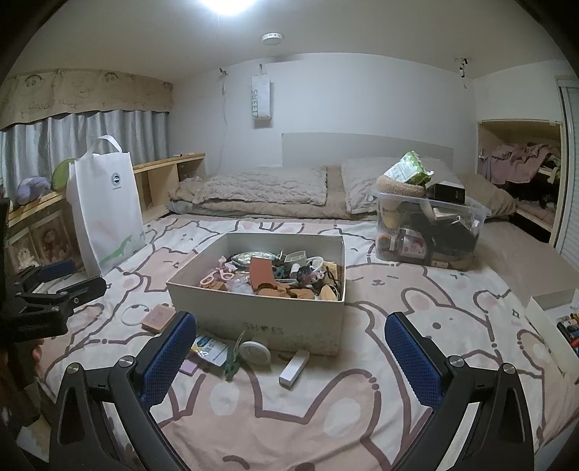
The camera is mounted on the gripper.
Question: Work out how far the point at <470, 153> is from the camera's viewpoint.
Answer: 109.2 cm.

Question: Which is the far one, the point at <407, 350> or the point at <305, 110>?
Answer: The point at <305, 110>.

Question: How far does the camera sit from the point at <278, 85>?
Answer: 113.6 cm.

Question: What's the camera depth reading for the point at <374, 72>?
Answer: 100.1 cm.

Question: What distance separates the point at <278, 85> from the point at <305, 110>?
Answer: 25.2 cm.

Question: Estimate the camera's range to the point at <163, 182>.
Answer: 115.4 cm.

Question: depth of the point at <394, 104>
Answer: 107.9 cm.

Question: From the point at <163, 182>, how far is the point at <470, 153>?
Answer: 206.3 cm.

